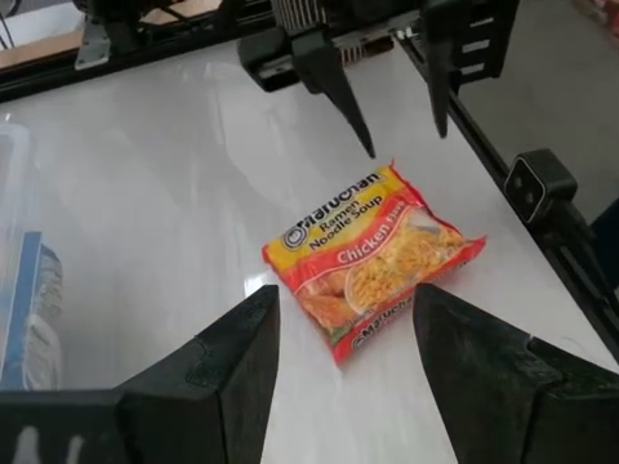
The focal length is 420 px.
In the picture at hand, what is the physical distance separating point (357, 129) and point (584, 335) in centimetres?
21.0

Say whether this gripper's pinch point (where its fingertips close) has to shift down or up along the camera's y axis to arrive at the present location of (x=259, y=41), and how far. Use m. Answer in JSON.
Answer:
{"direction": "up", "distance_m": 0.143}

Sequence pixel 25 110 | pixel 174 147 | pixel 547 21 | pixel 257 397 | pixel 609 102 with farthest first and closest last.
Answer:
pixel 547 21 → pixel 609 102 → pixel 25 110 → pixel 174 147 → pixel 257 397

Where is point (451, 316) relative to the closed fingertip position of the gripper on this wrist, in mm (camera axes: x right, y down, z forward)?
(18, -3, -26)

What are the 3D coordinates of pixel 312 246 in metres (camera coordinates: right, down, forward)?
(0.002, 0.012, 0.327)

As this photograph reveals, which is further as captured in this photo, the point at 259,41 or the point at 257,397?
the point at 259,41

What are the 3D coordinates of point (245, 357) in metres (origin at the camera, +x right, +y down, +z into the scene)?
(-0.011, 0.021, 0.070)

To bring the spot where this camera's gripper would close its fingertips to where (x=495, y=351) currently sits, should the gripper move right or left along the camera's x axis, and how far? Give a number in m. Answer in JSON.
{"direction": "right", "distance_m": 0.020}

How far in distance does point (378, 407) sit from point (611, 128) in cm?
151.1

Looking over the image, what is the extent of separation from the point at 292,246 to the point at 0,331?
19.4 centimetres

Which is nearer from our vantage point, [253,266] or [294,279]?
[294,279]

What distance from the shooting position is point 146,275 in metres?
0.381

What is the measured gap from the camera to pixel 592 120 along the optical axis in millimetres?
1399

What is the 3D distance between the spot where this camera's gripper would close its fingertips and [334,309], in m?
0.188

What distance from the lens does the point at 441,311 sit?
8.8 cm

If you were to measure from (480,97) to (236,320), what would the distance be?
1.694 metres

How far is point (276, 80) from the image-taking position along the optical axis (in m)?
0.307

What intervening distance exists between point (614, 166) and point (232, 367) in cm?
154.8

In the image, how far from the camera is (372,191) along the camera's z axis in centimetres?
34.2

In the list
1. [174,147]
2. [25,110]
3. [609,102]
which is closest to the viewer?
[174,147]

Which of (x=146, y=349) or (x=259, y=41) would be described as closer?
(x=259, y=41)

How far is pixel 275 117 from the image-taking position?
488 millimetres

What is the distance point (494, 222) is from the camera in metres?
0.352

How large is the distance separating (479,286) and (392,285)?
3.04 inches

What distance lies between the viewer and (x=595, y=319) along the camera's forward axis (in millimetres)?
291

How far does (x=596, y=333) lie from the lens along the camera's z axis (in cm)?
28.5

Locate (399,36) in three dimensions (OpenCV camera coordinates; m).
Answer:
(0.116, -0.254, 0.543)
